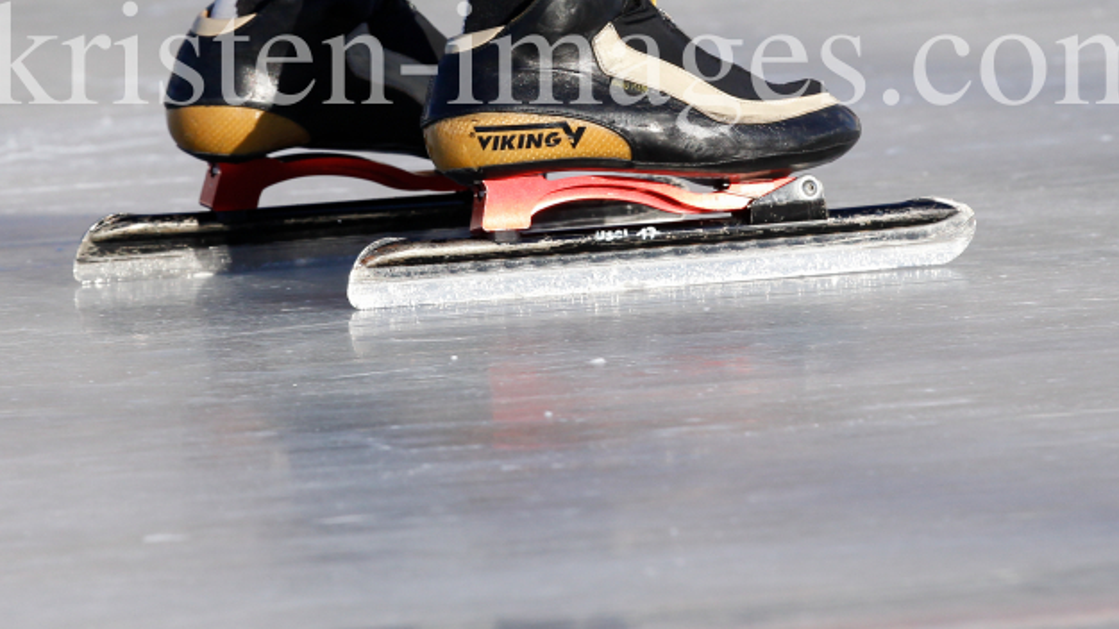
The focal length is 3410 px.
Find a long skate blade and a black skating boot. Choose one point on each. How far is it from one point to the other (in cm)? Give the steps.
Long skate blade: pixel (655, 258), depth ~ 211.3 cm
Black skating boot: pixel (619, 95), depth ~ 212.8 cm
Gap across the image ~ 10.3 cm
Depth gap = 212.8 - 211.3 = 1.5 cm
Total distance = sqrt(gap across the image**2 + depth gap**2) = sqrt(10.3**2 + 1.5**2) = 10.4 cm
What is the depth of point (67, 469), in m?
1.788
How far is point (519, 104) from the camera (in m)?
2.112
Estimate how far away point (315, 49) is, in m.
2.241
